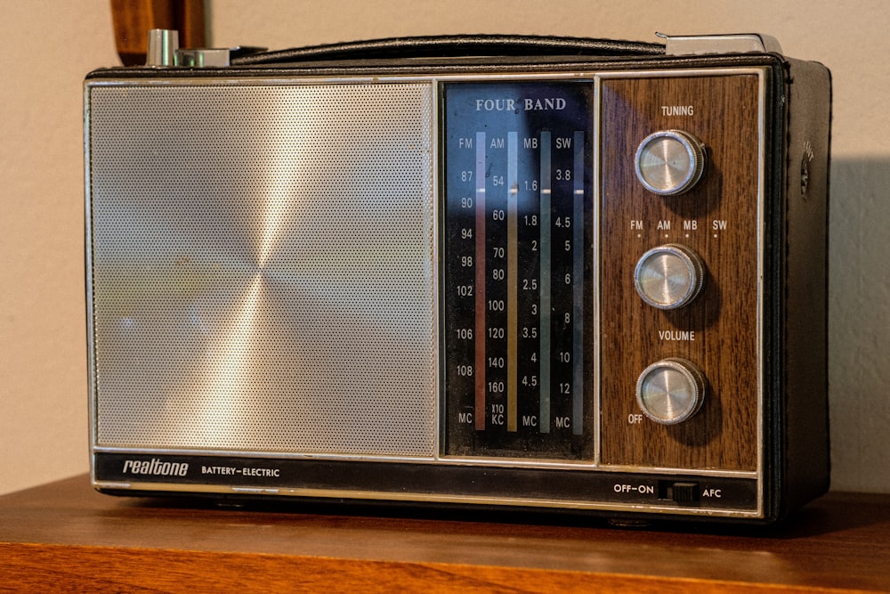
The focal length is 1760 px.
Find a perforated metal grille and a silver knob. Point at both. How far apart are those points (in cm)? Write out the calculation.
Perforated metal grille: pixel (262, 267), depth ≈ 64.5 cm
Silver knob: pixel (670, 390), depth ≈ 59.8 cm
Offset across the image ≈ 15.0 cm
Depth offset = 64.5 - 59.8 = 4.7 cm
Distance = sqrt(offset across the image^2 + depth offset^2) = sqrt(15.0^2 + 4.7^2) = 15.7 cm
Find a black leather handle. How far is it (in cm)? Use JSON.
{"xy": [453, 49], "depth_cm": 65.7}
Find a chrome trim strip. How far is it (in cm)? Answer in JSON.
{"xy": [432, 500], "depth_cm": 62.6}
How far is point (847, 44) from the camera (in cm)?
71.7
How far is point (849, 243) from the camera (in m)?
0.720
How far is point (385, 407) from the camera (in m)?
0.634
